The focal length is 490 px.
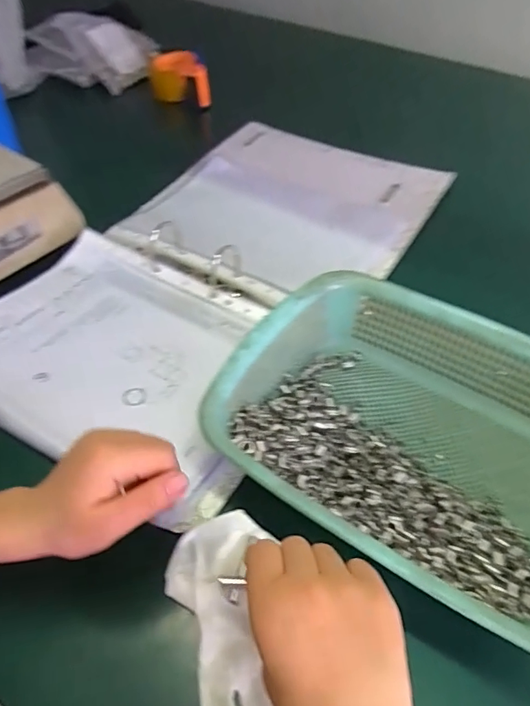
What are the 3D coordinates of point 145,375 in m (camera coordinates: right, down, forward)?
(-0.111, 0.021, 0.455)

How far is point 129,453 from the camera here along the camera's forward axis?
30.1cm

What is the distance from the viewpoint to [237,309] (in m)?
0.511

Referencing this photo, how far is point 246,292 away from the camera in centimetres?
54.8

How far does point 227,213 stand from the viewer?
67.1cm

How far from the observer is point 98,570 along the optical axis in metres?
0.353

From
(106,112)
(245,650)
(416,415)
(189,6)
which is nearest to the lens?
(245,650)

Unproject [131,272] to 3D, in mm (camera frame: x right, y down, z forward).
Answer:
(-146, -87, 547)

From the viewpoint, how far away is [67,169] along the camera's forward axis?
2.909 feet

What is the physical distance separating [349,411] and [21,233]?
386 mm

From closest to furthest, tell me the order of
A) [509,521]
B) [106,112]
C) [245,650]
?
[245,650] → [509,521] → [106,112]

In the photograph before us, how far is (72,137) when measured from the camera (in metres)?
0.873

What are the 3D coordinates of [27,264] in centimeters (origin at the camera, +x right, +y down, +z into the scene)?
(-26.3, -9.6, 55.3)

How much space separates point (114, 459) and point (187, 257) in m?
0.320

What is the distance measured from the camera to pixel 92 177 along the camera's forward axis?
900 mm

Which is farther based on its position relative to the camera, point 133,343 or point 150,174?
point 150,174

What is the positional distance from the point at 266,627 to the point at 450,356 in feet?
0.971

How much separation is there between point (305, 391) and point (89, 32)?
779 mm

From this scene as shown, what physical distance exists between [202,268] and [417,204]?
1.030 feet

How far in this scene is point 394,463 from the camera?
0.389m

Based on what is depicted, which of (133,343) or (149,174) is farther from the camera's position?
(149,174)

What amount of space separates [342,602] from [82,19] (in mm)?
993

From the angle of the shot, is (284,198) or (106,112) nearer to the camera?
(284,198)
